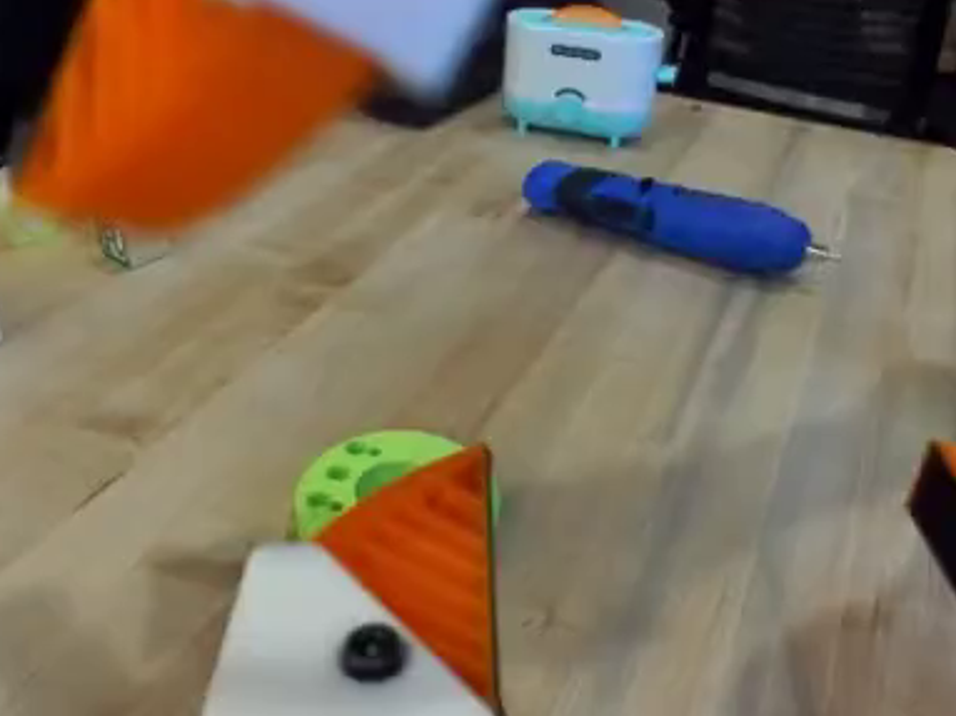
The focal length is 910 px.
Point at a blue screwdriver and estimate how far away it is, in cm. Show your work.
Position in the image: (727, 230)
Endpoints: (525, 188), (833, 254)
Size in pixels = sqrt((833 - 525)^2 + (254 - 188)^2) = 315 px
Actual size: about 22.6 cm
Distance = focal length * actual size / size in pixels = 910 * 22.6 / 315 = 65.3 cm
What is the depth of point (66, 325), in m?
0.517
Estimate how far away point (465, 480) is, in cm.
17.5
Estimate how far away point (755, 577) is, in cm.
39.4
